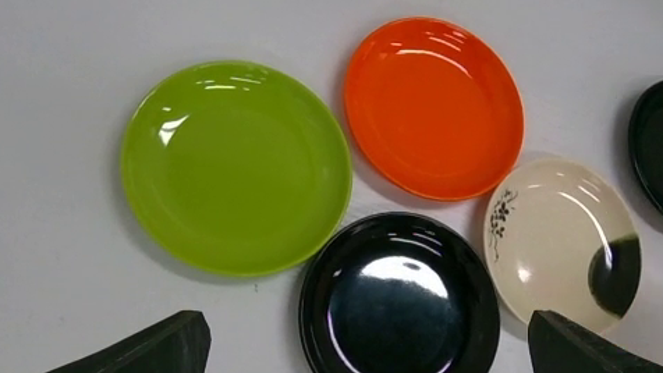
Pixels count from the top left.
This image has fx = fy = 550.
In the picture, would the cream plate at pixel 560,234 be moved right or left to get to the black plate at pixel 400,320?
left
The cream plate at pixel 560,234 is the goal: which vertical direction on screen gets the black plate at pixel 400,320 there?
up
